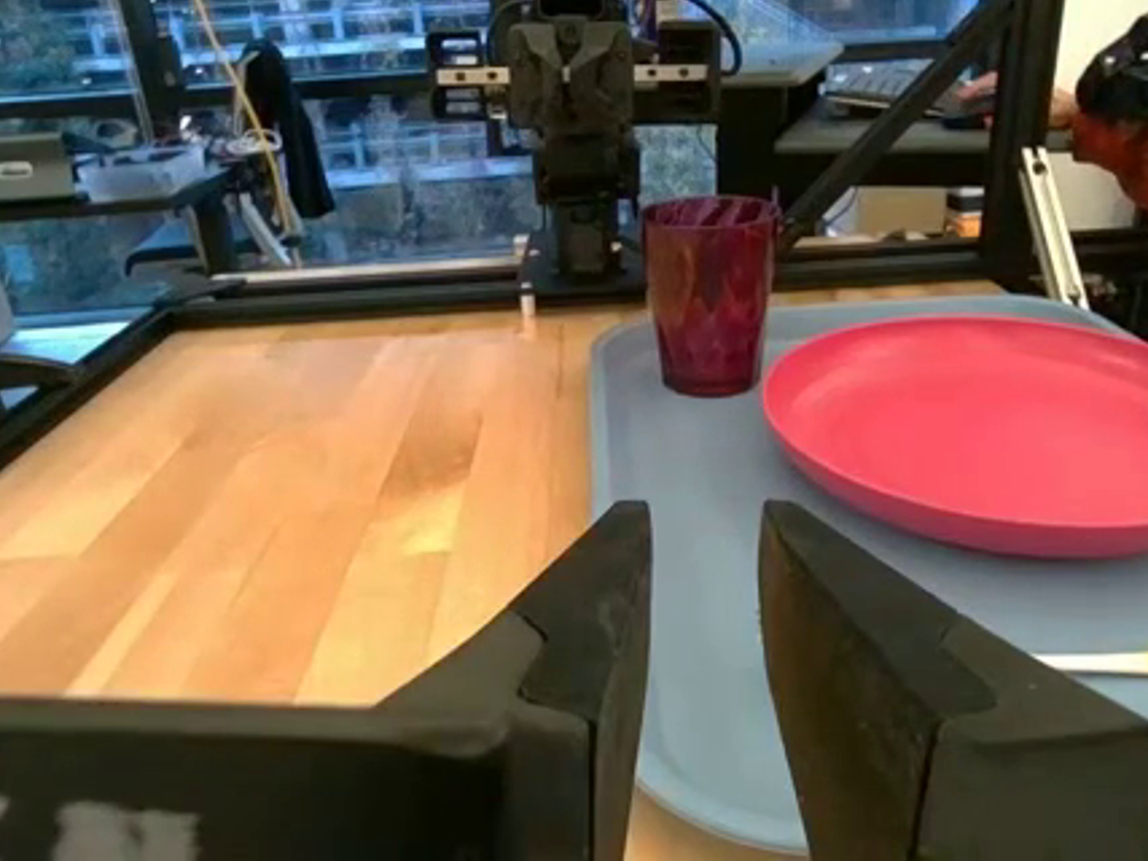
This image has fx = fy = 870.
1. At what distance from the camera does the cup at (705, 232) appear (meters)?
The camera is 0.516 meters from the cup at (705, 232).
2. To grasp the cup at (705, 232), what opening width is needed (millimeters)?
I'd put it at 74 millimeters.
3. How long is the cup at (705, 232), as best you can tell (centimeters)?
13.2 centimeters, roughly.
